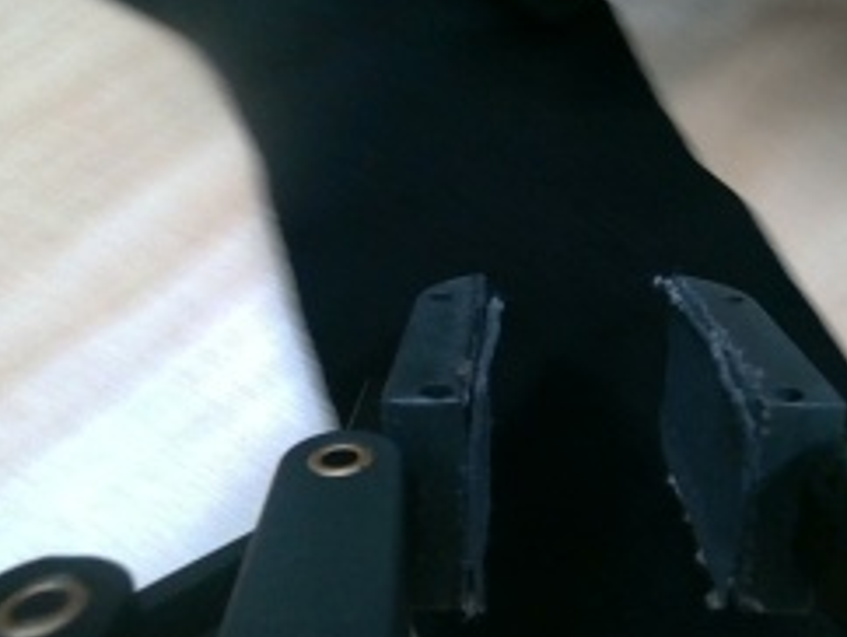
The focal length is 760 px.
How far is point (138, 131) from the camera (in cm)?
14.9
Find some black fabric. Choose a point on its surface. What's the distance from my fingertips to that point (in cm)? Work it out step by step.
Where the fingertips would meet: pixel (569, 348), depth ≈ 11.4 cm
Black fabric: pixel (470, 141), depth ≈ 14.8 cm
Forward = object depth - fingertip depth = 14.8 - 11.4 = 3.4 cm
Right of the fingertips ≈ -1.6 cm
Down from the fingertips ≈ -3.8 cm
Straight-line distance = √(forward² + right² + down²) = √(3.4² + (-1.6)² + (-3.8)²) = 5.3 cm
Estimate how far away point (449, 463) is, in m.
0.076
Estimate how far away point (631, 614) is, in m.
0.094
